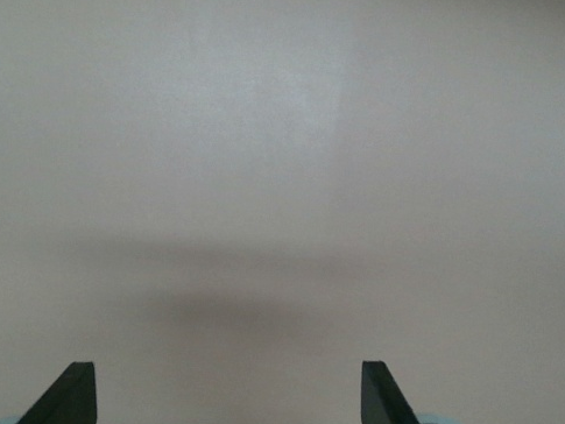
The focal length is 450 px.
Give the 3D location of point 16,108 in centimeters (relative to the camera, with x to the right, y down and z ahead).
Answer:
(-32.4, -12.6, 52.8)

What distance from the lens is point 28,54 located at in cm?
51.9

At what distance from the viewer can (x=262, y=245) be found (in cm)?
57.8

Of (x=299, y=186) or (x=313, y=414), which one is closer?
(x=299, y=186)

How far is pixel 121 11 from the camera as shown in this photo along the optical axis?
520mm

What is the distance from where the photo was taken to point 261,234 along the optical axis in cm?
57.6

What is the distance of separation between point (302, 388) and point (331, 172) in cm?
29.1

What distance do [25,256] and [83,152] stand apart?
0.155m

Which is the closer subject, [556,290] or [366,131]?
[366,131]

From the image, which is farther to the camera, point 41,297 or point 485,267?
point 485,267

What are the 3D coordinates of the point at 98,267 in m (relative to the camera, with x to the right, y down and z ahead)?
(-0.235, 0.071, 0.566)

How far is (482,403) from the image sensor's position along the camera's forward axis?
635 millimetres

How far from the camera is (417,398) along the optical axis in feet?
2.051

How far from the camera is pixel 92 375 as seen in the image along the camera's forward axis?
0.154m

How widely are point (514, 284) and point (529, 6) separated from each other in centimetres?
35.3

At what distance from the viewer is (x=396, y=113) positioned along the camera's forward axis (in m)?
0.566

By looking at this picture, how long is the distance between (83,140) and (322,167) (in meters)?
0.298

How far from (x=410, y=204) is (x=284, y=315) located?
0.216 m

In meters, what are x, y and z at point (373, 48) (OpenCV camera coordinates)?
(0.110, -0.200, 0.551)

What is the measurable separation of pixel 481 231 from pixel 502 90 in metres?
0.180

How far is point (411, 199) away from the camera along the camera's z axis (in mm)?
585
